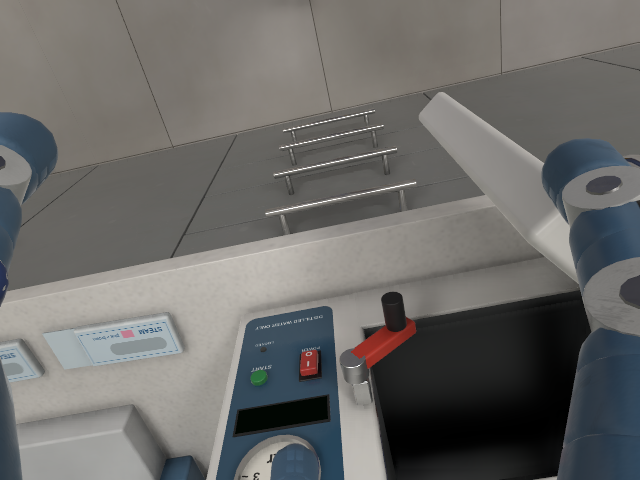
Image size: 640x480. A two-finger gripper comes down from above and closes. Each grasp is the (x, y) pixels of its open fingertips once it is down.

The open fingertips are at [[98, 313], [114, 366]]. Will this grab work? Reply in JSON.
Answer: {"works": true}

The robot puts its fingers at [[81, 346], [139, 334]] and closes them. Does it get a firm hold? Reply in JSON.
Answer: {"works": false, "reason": "too_narrow"}

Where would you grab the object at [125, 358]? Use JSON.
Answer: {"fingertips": [[100, 314], [127, 364]]}

